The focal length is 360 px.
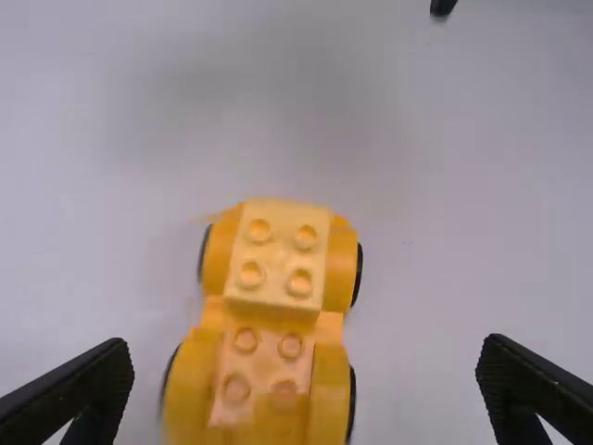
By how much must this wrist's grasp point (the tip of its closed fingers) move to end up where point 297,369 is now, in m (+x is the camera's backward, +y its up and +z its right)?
(-0.019, -0.011, -0.003)

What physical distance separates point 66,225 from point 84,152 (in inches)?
1.65

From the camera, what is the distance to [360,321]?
0.491ft

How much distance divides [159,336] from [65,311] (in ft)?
0.129

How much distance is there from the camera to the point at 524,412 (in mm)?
81

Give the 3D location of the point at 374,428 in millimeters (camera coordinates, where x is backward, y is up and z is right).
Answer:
(-131, -74, 26)

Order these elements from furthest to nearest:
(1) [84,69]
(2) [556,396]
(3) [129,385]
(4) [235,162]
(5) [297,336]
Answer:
1. (1) [84,69]
2. (4) [235,162]
3. (5) [297,336]
4. (3) [129,385]
5. (2) [556,396]

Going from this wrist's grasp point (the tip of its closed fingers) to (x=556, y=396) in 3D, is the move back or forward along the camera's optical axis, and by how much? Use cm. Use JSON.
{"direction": "back", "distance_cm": 2.8}

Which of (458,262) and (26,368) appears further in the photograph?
(458,262)

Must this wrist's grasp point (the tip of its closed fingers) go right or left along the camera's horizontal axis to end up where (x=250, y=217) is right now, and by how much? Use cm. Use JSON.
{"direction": "left", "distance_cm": 1.9}

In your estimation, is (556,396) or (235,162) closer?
(556,396)

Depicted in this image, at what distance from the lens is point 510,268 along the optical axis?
6.60 inches

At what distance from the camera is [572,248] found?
0.575ft

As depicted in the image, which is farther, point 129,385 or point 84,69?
point 84,69

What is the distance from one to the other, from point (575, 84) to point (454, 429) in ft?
0.770

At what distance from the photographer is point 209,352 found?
0.113m

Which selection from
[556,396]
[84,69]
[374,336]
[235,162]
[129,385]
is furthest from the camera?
[84,69]

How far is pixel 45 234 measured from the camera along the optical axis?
0.157 metres

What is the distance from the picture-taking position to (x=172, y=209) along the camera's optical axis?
16.8cm

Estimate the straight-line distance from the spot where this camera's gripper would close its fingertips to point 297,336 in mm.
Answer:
24

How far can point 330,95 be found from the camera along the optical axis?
0.213 m

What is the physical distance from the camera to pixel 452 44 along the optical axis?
0.814 feet

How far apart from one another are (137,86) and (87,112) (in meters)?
0.031

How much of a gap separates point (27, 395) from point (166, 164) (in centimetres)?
13.3

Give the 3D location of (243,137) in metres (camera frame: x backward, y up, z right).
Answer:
(-0.192, 0.047, -0.033)

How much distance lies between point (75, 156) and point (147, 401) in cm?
12.4

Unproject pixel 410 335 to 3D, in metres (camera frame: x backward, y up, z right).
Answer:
(-0.149, -0.045, 0.044)
